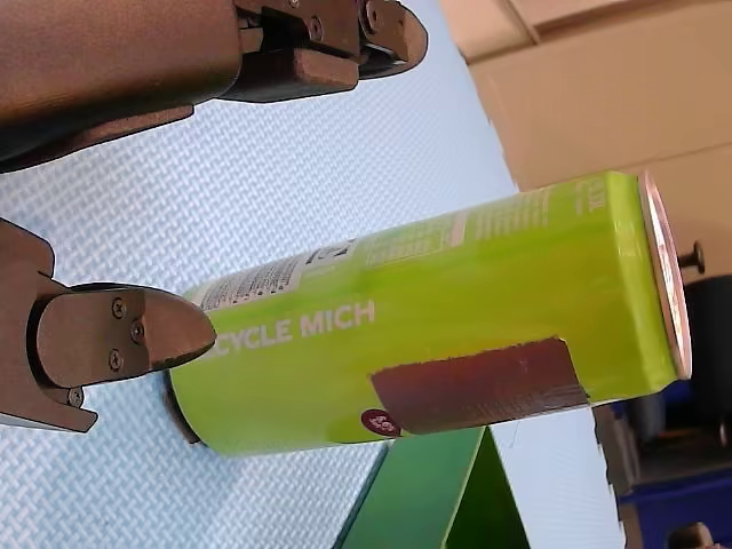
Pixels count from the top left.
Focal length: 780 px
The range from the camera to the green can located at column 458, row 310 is 17.4 cm.
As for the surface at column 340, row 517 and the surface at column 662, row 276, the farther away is the surface at column 340, row 517.
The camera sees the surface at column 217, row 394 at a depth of 21.3 cm.
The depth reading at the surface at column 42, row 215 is 19.5 cm.
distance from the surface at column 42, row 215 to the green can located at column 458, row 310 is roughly 11.1 cm
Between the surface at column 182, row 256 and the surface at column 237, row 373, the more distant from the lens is the surface at column 182, row 256.
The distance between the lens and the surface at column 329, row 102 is 36.2 cm.
